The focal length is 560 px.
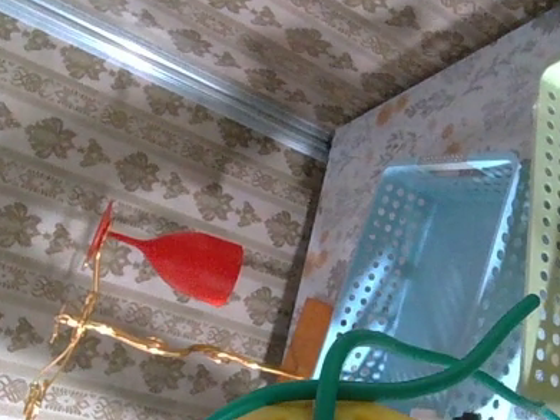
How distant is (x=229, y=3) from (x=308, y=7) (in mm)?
114

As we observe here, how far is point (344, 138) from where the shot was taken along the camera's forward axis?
95.3cm

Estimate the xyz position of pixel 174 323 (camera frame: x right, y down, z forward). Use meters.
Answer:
(-0.165, 0.177, 0.887)

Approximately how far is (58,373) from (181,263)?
0.276 metres

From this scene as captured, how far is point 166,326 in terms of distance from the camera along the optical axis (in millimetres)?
880

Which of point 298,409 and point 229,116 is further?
point 229,116

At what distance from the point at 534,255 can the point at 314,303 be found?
0.435 metres

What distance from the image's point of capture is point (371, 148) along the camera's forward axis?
2.816 ft

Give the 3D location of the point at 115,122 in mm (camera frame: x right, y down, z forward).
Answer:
(-260, -139, 902)

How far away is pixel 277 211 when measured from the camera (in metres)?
1.006

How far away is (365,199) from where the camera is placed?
2.697ft

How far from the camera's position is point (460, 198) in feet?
2.052

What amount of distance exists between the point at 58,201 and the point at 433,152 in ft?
1.785

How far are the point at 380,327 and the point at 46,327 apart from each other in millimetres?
472

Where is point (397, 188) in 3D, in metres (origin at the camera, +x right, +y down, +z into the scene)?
(0.137, -0.025, 0.645)

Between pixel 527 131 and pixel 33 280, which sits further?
pixel 33 280

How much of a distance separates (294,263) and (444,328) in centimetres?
45.2

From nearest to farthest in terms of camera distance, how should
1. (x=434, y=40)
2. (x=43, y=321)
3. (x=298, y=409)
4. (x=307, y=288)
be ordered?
(x=298, y=409) < (x=434, y=40) < (x=43, y=321) < (x=307, y=288)

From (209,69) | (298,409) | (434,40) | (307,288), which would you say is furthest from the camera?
(209,69)

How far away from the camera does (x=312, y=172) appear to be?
1056 millimetres

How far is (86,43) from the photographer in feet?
2.929

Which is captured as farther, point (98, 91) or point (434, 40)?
point (98, 91)

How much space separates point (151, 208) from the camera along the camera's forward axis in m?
0.904
